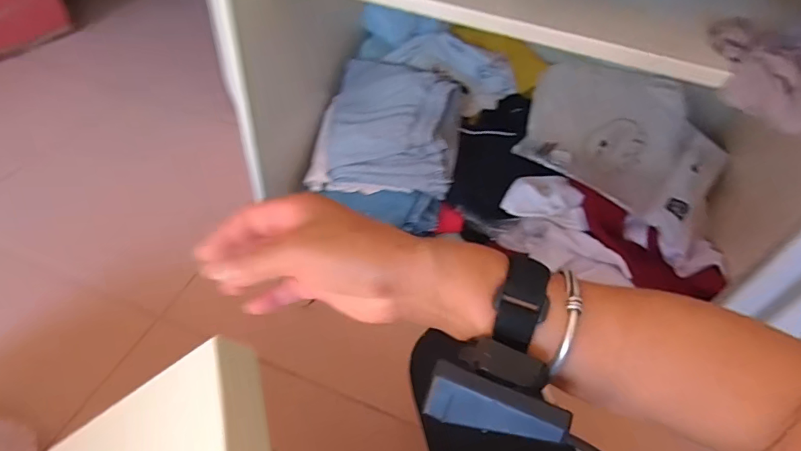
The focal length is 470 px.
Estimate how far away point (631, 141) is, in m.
0.864
